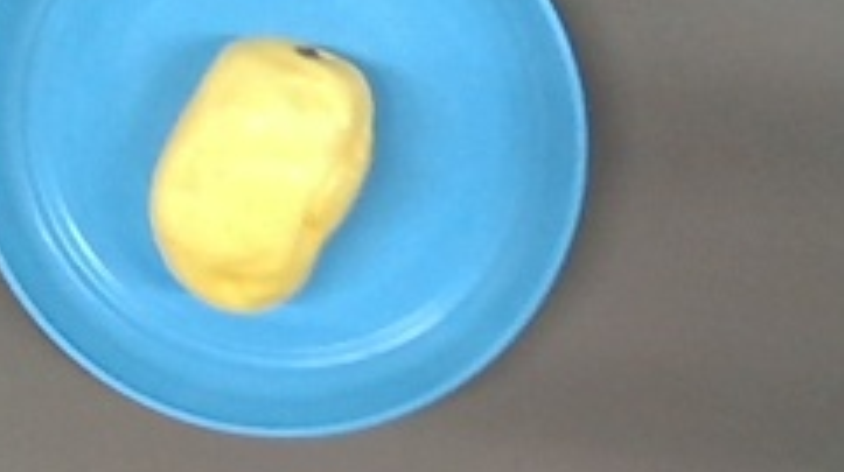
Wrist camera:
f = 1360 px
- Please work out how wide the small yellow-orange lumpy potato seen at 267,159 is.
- 2.2 in.
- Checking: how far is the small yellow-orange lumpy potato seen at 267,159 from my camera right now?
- 15.8 in.
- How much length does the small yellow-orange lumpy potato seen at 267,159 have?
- 3.3 in.
